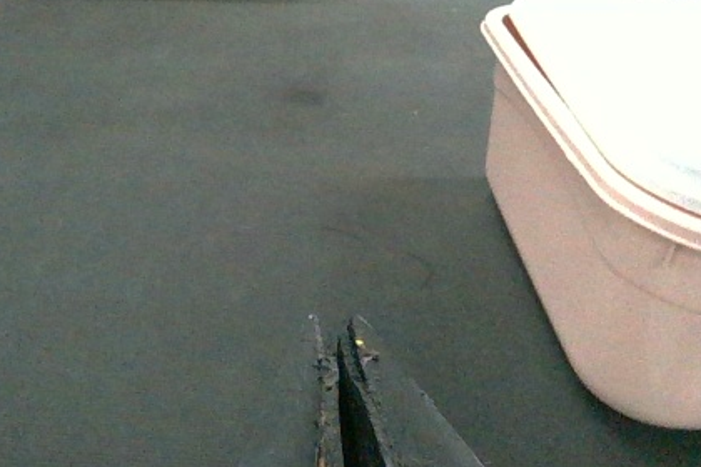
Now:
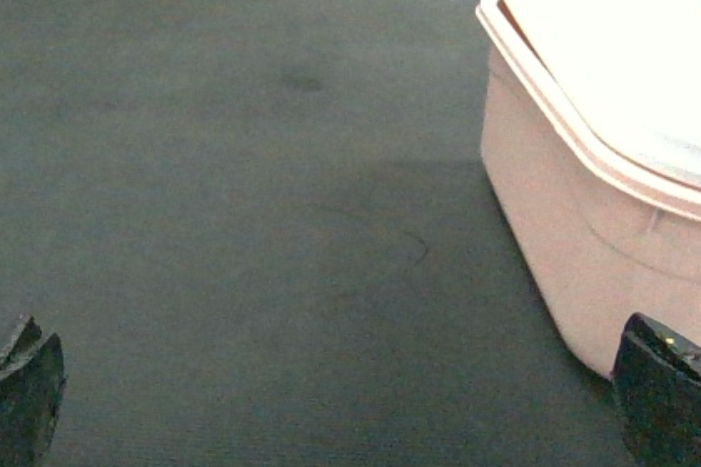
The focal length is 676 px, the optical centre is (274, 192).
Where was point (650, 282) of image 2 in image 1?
[666, 316]
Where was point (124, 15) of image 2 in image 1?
[123, 26]
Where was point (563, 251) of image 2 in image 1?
[573, 278]
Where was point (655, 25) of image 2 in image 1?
[666, 45]
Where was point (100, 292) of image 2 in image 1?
[97, 318]
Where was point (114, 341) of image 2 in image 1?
[110, 370]
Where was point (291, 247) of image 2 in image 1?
[292, 270]
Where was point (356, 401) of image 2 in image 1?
hidden
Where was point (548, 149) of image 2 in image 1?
[557, 173]
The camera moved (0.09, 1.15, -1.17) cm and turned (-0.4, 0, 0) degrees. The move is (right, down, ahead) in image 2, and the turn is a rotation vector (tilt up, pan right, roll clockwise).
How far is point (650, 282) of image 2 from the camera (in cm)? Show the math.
In image 1: (666, 316)
Lens distortion: small
Corrected for the turn = (666, 316) rotated by (0.4, 0, 0) degrees = (666, 311)
Disparity in y = 311 - 282 = 29 px
Pixels from centre = 311 - 192 = 119 px
Depth = (focal length × move down - pixels from centre × move ahead) / disparity = (676 × 1.15 - 119 × (-1.17)) / 29 = (777.4 - (-139.23)) / 29 = 916.63 / 29 = 31.6 cm
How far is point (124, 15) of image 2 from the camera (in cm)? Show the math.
In image 1: (123, 26)
Lens distortion: small
Corrected for the turn = (123, 26) rotated by (0.4, 0, 0) degrees = (123, 21)
Disparity in y = 21 - 15 = 6 px, too small to triangulate
Depth by eye ≈ 98.3 cm
